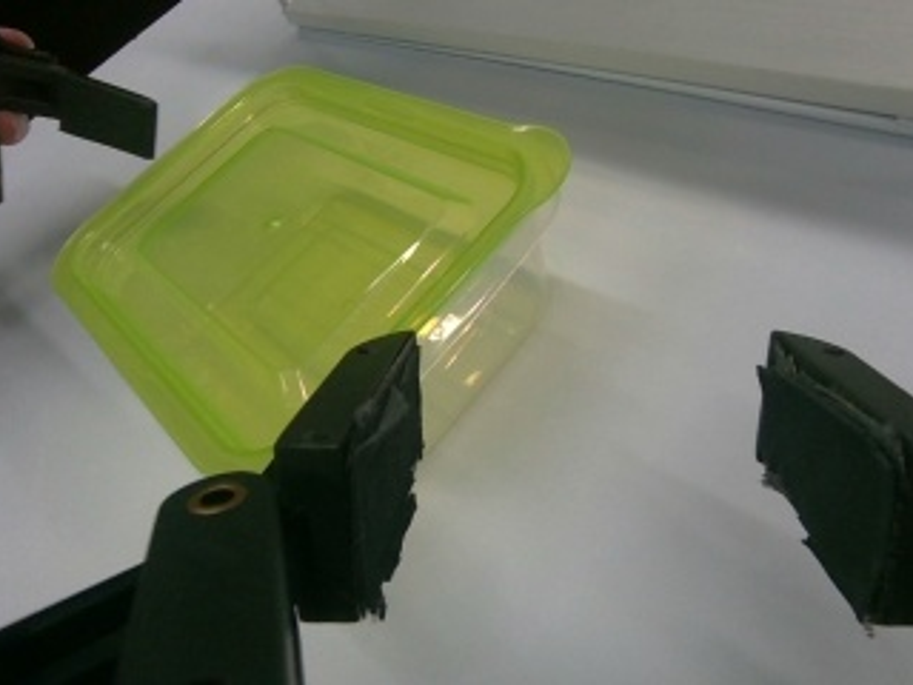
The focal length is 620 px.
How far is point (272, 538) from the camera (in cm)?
6.2
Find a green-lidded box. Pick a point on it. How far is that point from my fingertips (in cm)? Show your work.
Where the fingertips would meet: pixel (586, 390), depth ~ 11.2 cm
Green-lidded box: pixel (184, 266), depth ~ 19.1 cm
Ahead = object depth - fingertip depth = 19.1 - 11.2 = 7.9 cm
Right of the fingertips ~ -11.8 cm
Down from the fingertips ~ -3.2 cm
Straight-line distance = sqrt(ahead**2 + right**2 + down**2) = sqrt(7.9**2 + (-11.8)**2 + (-3.2)**2) = 14.6 cm
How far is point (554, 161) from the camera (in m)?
0.158
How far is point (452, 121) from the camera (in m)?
0.173
